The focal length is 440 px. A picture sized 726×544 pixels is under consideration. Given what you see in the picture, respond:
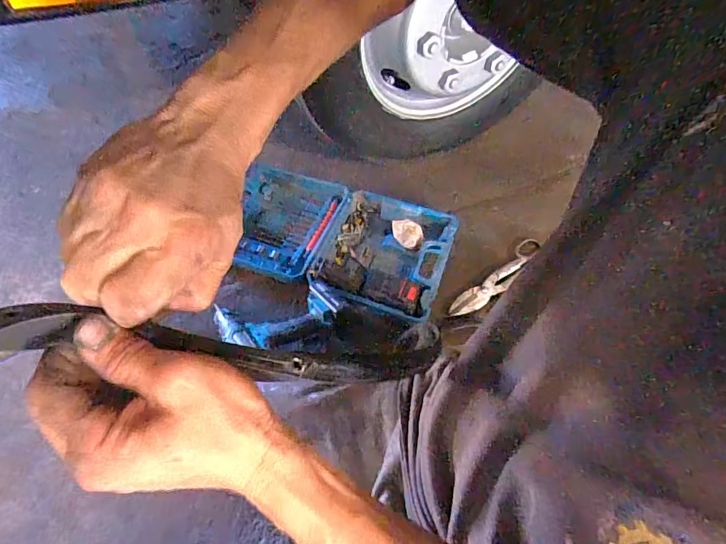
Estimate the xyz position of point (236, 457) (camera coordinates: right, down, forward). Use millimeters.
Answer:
(-60, 88, 206)

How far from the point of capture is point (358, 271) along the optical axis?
35.08 inches

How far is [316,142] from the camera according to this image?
1.050 meters

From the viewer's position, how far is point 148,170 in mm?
202

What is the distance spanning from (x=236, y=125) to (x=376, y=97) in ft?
2.632

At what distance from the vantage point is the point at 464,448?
0.370m

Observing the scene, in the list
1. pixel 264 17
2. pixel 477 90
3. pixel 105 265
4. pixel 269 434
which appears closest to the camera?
pixel 105 265

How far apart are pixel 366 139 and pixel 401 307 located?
461mm

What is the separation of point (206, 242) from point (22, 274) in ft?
2.977

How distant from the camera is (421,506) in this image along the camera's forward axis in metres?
0.413

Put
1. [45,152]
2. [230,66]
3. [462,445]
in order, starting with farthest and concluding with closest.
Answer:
[45,152] > [462,445] > [230,66]

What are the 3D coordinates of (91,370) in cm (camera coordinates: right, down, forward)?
(-13.0, 4.7, 20.3)

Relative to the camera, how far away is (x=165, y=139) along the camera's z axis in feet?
0.709

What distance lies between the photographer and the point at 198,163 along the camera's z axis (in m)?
0.221

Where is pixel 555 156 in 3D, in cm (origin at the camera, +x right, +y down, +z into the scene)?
(47.6, -28.7, 113.9)

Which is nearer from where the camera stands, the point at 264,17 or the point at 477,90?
the point at 264,17

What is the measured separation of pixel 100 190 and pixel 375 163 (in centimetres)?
97.7

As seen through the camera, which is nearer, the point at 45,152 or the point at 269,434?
the point at 269,434

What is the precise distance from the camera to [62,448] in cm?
18.1

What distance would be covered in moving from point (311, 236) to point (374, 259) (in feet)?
0.486

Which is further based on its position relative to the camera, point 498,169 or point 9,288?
point 498,169

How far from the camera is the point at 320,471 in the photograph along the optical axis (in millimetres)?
237

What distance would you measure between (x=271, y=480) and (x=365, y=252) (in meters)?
0.739
